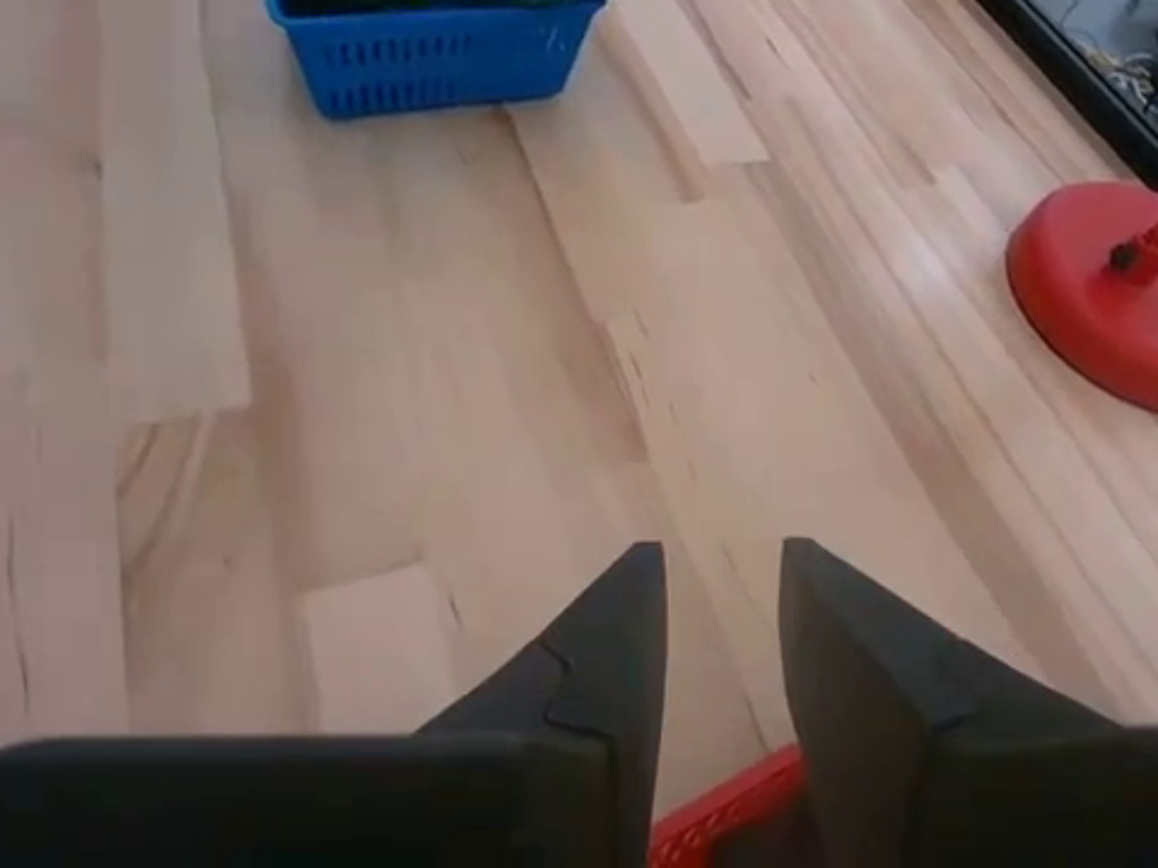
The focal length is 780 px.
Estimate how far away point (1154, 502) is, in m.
0.35
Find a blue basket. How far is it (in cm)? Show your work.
Position in the image: (416, 59)
Endpoints: (297, 60), (575, 60)
Apparent span = 575 - 297 = 278 px
Real span ≈ 13.1 cm
Depth = focal length · real span / apparent span = 780 · 13.1 / 278 = 36.8 cm
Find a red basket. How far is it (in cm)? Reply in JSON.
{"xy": [761, 792], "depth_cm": 20.2}
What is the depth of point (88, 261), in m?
0.31
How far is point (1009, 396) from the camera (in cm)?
37.1
